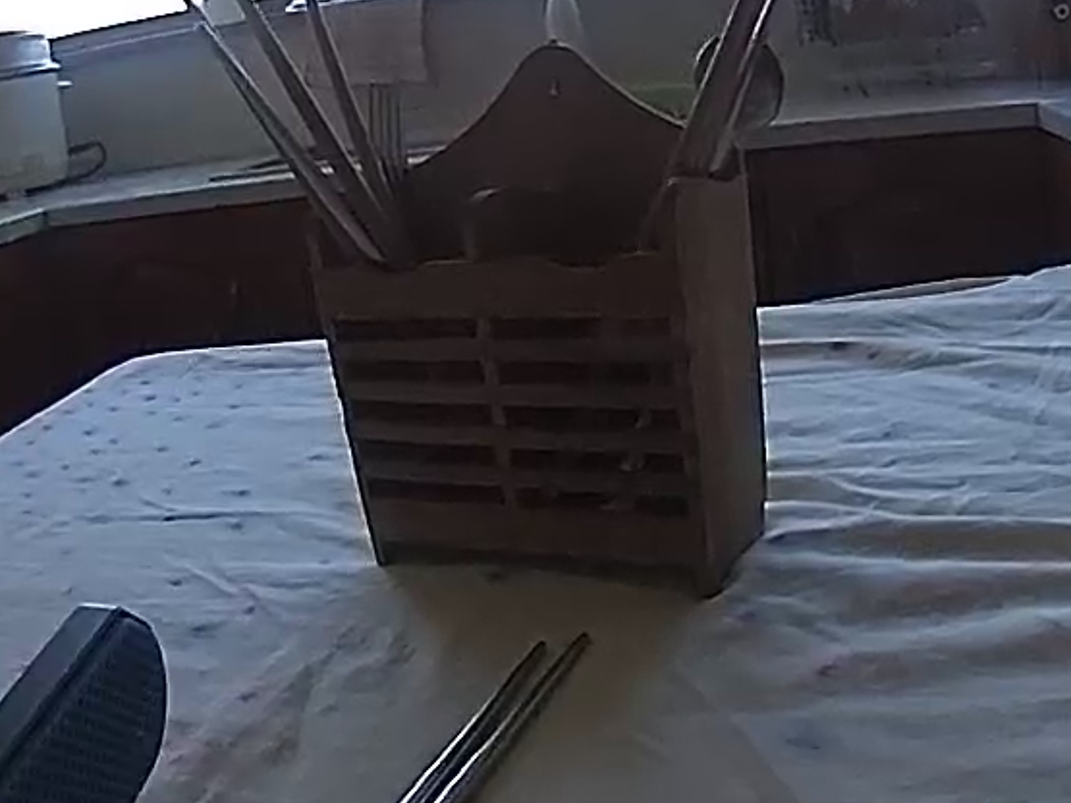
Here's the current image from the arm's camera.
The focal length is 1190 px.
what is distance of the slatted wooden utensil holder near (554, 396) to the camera The slatted wooden utensil holder near (554, 396) is at a depth of 39.9 cm.
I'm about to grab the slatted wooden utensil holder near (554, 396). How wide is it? From the image, the width of the slatted wooden utensil holder near (554, 396) is estimated at 15.8 cm.
